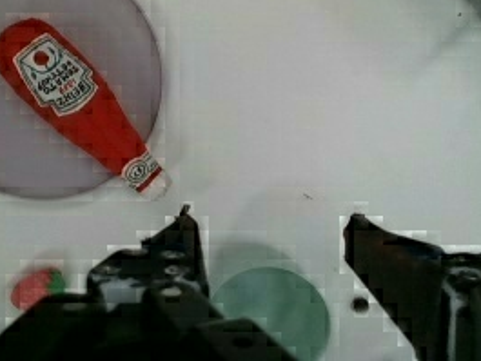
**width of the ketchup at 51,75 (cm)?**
~6.0 cm.

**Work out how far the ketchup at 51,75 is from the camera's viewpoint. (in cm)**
~52.7 cm.

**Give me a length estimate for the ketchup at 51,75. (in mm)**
~219 mm.

